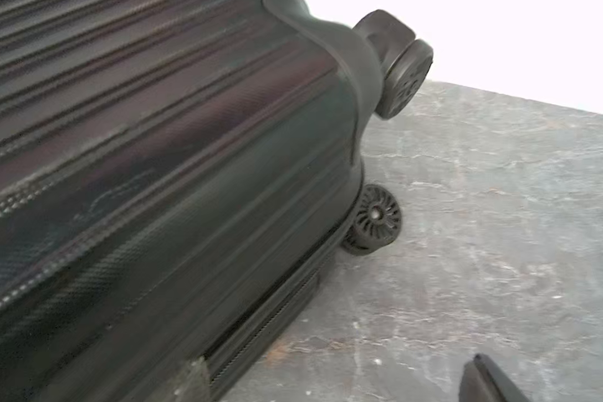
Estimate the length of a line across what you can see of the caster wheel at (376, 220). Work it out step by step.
True span ≈ 6.1 cm
Opposite edges: (364, 254), (388, 191)
Span in the image = √((388 − 364)² + (254 − 191)²) = 67 px
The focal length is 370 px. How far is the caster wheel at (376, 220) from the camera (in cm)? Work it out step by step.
Depth = focal length × true span / span in the image = 370 × 6.1 / 67 = 33.7 cm
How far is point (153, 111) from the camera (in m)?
0.14
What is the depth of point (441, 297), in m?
0.33
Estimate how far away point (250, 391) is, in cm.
27.1
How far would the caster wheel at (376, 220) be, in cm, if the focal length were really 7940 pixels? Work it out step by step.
Depth = focal length × true span / span in the image = 7940 × 6.1 / 67 = 722.9 cm
